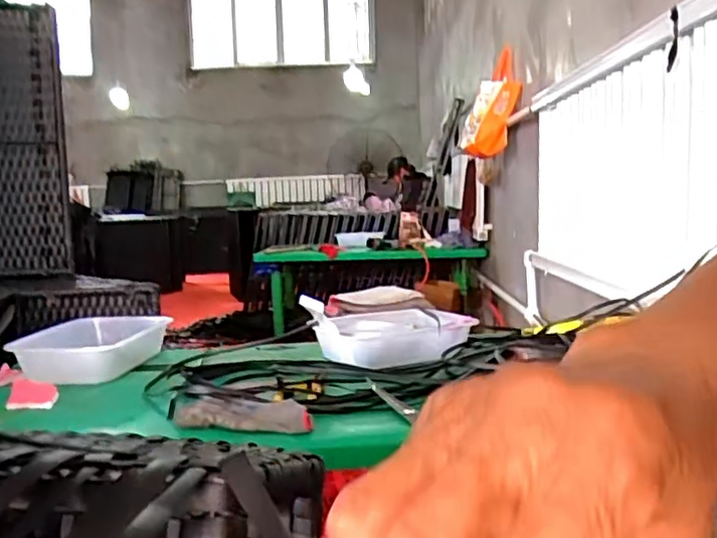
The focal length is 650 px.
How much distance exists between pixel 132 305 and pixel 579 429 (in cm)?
134.5

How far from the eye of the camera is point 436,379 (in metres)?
1.045

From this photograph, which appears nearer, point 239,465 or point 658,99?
point 239,465

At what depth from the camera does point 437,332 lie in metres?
1.203

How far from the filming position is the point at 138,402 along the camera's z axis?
99.6 cm

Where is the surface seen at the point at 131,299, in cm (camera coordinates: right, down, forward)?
(-48.2, 6.4, 137.1)

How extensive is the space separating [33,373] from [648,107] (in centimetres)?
134.7

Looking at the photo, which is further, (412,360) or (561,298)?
(561,298)

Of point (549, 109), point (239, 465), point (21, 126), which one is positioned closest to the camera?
point (239, 465)

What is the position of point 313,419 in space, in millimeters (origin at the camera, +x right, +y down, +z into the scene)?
(-61, 204, 876)

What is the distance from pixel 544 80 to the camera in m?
2.407

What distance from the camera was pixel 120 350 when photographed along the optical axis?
113.4 cm

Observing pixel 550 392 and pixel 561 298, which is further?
pixel 561 298

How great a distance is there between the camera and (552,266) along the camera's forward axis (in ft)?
6.328

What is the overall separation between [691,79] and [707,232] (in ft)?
1.449

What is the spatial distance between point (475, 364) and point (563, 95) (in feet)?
3.103

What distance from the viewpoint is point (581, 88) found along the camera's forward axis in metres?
1.559

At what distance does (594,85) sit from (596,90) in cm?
1.6

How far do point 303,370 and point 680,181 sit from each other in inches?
39.30

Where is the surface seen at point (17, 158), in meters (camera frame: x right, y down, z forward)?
(-0.781, -0.253, 1.475)

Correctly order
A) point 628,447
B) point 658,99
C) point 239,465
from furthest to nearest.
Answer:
point 658,99 > point 239,465 > point 628,447

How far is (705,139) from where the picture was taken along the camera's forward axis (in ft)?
4.069

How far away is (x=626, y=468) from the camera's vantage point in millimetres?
136
